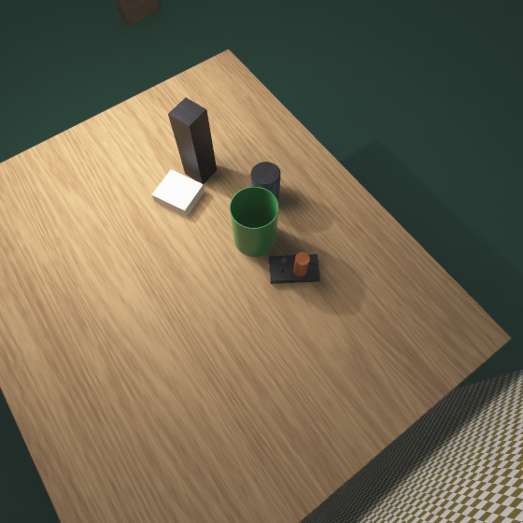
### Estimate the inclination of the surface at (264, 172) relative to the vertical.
roughly 90 degrees

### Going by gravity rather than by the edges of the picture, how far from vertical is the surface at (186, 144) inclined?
roughly 0 degrees

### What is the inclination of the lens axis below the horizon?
roughly 66 degrees

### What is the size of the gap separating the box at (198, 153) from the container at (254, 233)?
roughly 16 cm

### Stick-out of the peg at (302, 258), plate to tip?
roughly 7 cm

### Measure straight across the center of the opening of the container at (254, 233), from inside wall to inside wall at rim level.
roughly 11 cm

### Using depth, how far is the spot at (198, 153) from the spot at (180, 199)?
roughly 13 cm

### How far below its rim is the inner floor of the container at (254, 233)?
roughly 14 cm

